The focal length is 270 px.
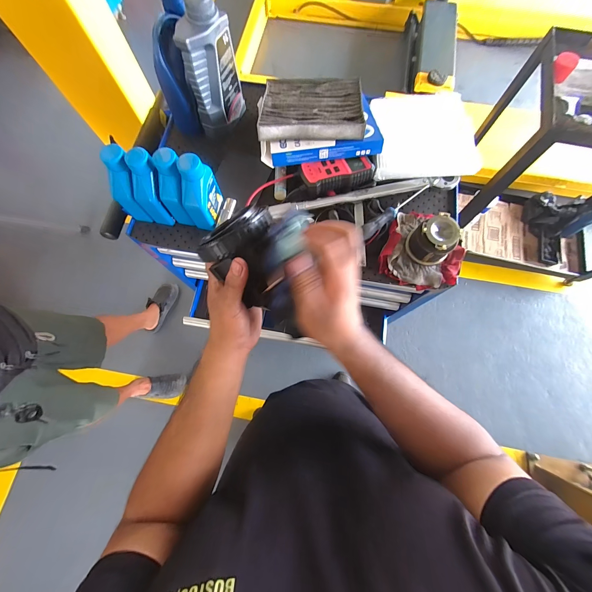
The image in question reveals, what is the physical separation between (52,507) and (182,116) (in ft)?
6.533

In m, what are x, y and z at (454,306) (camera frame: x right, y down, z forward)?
(0.851, 0.055, 1.460)

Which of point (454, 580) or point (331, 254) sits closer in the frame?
point (454, 580)

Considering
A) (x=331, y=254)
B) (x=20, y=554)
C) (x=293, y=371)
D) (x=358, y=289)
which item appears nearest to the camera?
(x=331, y=254)

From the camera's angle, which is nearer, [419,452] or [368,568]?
[368,568]

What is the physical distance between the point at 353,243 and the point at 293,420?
302mm

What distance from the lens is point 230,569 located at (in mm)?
194

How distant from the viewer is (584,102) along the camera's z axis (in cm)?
89.4

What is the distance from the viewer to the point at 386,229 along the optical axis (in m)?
0.546

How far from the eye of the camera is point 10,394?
0.584 meters

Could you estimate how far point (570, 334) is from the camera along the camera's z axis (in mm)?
1493

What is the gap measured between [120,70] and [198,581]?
118.6 cm

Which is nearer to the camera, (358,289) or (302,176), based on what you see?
(358,289)

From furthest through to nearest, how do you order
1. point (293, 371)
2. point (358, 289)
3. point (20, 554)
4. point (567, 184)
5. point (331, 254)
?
point (567, 184) → point (20, 554) → point (293, 371) → point (358, 289) → point (331, 254)

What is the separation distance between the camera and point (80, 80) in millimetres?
987

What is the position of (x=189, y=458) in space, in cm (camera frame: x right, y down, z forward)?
(-12.6, 19.2, 32.1)

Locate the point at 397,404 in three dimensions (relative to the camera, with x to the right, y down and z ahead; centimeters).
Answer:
(11.8, 12.5, 31.3)

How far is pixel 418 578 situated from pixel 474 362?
1524mm

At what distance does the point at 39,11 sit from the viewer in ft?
2.679

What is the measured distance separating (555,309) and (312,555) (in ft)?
6.422

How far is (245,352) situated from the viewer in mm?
354

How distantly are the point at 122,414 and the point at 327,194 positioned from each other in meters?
1.757

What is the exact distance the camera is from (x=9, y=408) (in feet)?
1.903
